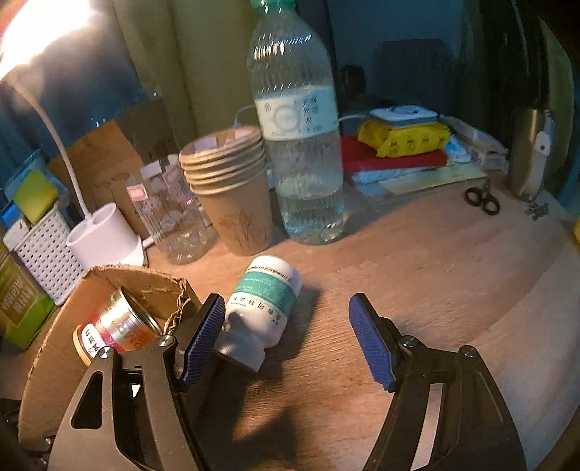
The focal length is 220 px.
Give your best guess for how wide the pill bottle is. Answer in a sentence.
The width across the pill bottle works out to 0.040 m.

Give an estimate of the distance between the pill bottle at (x=258, y=308) and the cardboard box at (x=152, y=288). Answer in a sentence.
The direct distance between the pill bottle at (x=258, y=308) and the cardboard box at (x=152, y=288) works out to 0.079 m.

Say the depth of the cardboard box at (x=152, y=288). Answer in a sentence.
Looking through the camera, the cardboard box at (x=152, y=288) is about 0.135 m away.

Depth to the pill bottle, please. Answer in a sentence.
The pill bottle appears at a camera distance of 0.128 m.

